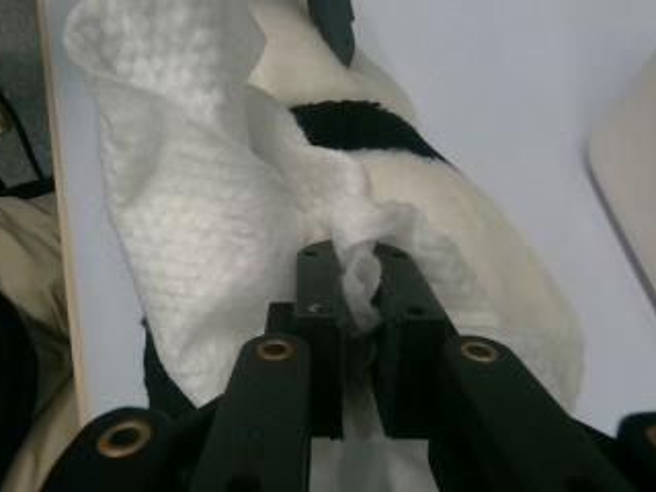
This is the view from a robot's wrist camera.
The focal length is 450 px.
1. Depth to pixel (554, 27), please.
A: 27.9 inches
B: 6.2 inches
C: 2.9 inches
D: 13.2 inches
D
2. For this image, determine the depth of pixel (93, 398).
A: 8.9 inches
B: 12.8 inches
A
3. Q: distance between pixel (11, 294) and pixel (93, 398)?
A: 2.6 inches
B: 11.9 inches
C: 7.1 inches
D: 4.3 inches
C
